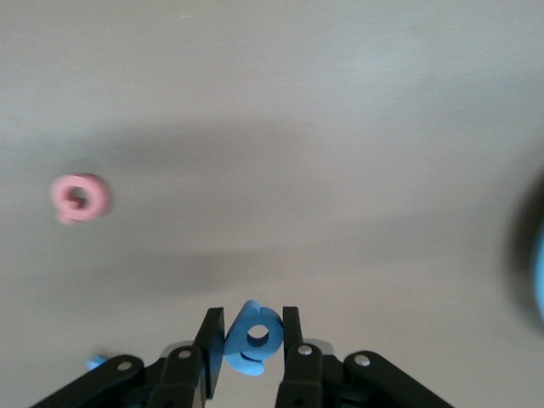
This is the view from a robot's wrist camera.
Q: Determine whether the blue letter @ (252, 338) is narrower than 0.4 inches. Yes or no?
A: no
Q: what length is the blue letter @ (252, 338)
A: roughly 1.3 inches
